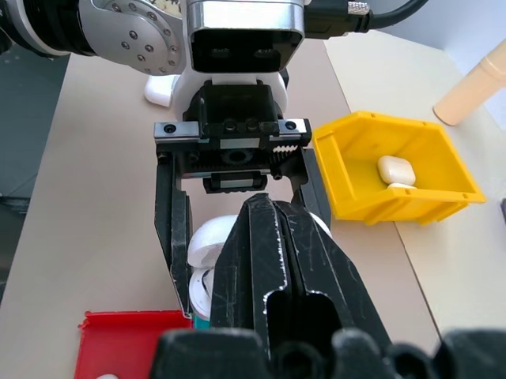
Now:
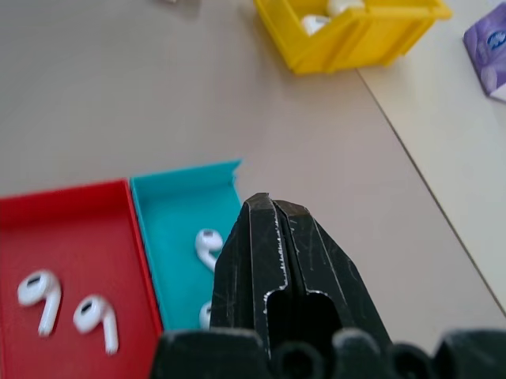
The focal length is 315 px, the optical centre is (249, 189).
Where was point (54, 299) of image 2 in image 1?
out of view
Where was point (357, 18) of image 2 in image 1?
[398, 197]
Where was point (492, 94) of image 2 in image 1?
out of view
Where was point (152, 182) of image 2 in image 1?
hidden
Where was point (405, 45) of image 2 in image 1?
[441, 214]
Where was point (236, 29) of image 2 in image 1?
hidden
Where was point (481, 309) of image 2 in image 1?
out of view
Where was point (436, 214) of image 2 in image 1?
out of view
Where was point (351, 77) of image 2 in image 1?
[388, 229]
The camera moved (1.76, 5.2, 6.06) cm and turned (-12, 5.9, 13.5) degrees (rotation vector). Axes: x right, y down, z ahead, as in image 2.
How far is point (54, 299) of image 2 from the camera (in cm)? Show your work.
Same point in image 1: out of view, so can't triangulate
Depth ≈ 16.2 cm
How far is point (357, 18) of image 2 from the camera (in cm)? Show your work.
Same point in image 1: (398, 197)
Lens distortion: small
With the camera's turn undone = (398, 197) rotated by (12, -5.9, -13.5) degrees = (354, 101)
Disparity in y = 101 - 18 = 83 px
Pixels from centre = 101 - 189 = -88 px
Depth = (focal length * move down - pixels from centre * move ahead) / disparity = (315 * 5.2 - (-88) * 6.06) / 83 = (1638 - (-533.28)) / 83 = 2171.28 / 83 = 26.2 cm
